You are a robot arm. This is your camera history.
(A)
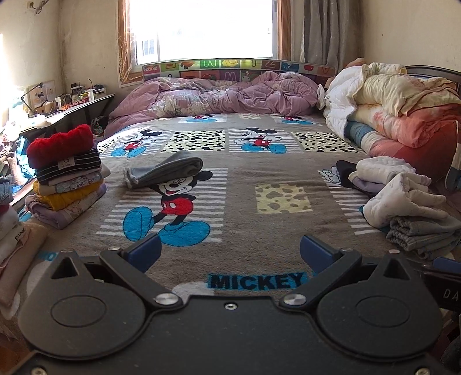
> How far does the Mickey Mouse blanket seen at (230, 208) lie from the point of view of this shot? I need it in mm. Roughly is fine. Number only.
515
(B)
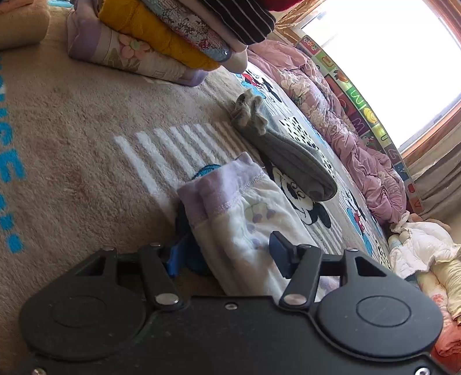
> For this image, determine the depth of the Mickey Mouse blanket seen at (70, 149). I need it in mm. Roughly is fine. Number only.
112
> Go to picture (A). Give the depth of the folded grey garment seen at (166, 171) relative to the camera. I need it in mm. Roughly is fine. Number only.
616
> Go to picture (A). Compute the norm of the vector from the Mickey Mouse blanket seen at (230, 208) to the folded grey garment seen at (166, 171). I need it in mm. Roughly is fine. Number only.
233
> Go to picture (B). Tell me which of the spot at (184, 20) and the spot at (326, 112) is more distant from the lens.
spot at (326, 112)
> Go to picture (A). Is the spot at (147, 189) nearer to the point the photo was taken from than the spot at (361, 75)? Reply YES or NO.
YES.
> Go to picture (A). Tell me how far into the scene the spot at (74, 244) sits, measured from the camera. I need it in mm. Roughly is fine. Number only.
387
